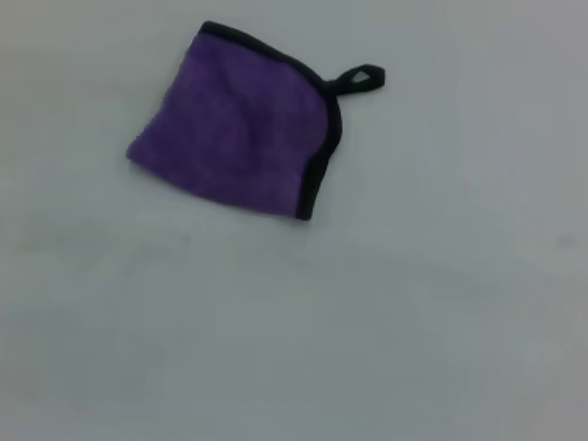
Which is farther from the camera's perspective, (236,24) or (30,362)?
(236,24)

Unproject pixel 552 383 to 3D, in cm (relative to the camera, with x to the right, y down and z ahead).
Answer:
(13.9, 8.9, 52.7)

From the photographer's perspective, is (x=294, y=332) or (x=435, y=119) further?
(x=435, y=119)

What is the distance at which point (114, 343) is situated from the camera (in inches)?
20.32

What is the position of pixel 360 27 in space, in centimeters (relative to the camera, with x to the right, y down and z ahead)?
(4.5, -13.2, 67.1)

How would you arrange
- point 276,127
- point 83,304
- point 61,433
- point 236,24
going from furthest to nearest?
point 236,24 > point 276,127 > point 83,304 > point 61,433

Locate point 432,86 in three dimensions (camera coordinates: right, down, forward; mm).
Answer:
(90, -87, 645)

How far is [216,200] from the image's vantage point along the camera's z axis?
576 millimetres

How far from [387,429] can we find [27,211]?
0.25m

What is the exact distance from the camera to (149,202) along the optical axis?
573 mm

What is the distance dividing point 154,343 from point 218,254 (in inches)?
2.73

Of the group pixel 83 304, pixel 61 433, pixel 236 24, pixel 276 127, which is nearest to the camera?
pixel 61 433

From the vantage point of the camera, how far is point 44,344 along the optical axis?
20.14 inches

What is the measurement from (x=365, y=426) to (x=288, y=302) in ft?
0.28

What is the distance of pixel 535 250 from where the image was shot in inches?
22.67

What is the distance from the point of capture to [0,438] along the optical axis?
47.8 centimetres

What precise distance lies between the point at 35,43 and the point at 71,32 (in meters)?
0.03

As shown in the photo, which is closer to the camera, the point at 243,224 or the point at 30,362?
the point at 30,362

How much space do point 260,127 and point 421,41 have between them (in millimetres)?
141

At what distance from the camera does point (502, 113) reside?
63.7 centimetres

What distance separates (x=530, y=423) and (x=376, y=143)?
200mm

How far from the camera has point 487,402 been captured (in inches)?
20.33

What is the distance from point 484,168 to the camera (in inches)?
23.96
